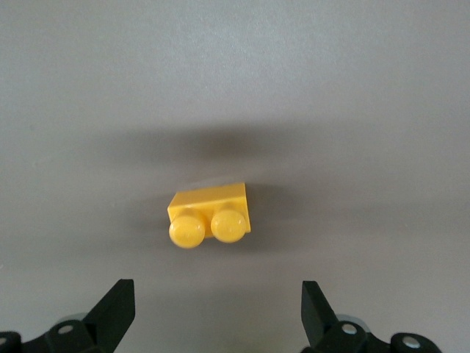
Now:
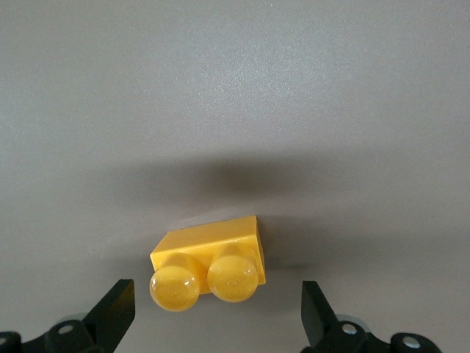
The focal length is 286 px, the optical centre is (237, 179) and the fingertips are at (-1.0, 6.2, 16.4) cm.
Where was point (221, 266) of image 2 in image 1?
[220, 218]
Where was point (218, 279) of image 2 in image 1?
[218, 226]
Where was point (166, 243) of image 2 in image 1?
[177, 200]
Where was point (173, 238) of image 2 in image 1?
[183, 197]
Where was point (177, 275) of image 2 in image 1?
[188, 223]
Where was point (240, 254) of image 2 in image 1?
[234, 209]
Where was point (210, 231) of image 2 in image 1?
[211, 192]
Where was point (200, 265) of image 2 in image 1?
[204, 216]
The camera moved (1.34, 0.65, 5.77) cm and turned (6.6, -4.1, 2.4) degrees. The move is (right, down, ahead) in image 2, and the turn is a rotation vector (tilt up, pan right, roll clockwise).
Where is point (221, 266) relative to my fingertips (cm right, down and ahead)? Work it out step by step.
In image 1: (220, 218)
Lens distortion: small
With the camera's turn undone = (220, 218) rotated by (-6.6, 4.1, -2.4) degrees = (243, 252)
Shift in x = 243 - 221 = 22 px
Pixels from centre = 243 - 237 = 6 px
Depth = (focal length * move right - pixels from centre * move ahead) / shift = (286 * 1.34 - 6 * 5.77) / 22 = (383.24 - 34.62) / 22 = 348.62 / 22 = 15.8 cm
Right of the camera = (x - centre x) * depth / focal length = (221 - 237) * 15.8 / 286 = -0.9 cm
Down from the camera = (y - centre y) * depth / focal length = (266 - 179) * 15.8 / 286 = 4.8 cm
From the fingertips = (right, down, depth) - fingertips = (-0.9, 4.8, 15.8) - (-1.0, 6.2, 16.4) = (0.1, -1.4, -0.6) cm
Between the fingers? maybe
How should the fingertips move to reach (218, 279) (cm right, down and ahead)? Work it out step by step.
In image 1: (218, 226)
Lens distortion: small
With the camera's turn undone = (218, 226) rotated by (-6.6, 4.1, -2.4) degrees = (241, 261)
Shift in x = 241 - 218 = 23 px
Pixels from centre = 241 - 237 = 4 px
Depth = (focal length * move right - pixels from centre * move ahead) / shift = (286 * 1.34 - 4 * 5.77) / 23 = (383.24 - 23.08) / 23 = 360.16 / 23 = 15.7 cm
Right of the camera = (x - centre x) * depth / focal length = (218 - 237) * 15.7 / 286 = -1.0 cm
Down from the camera = (y - centre y) * depth / focal length = (279 - 179) * 15.7 / 286 = 5.5 cm
From the fingertips = (right, down, depth) - fingertips = (-1.0, 5.5, 15.7) - (-1.0, 6.2, 16.4) = (0.0, -0.7, -0.7) cm
Between the fingers? yes
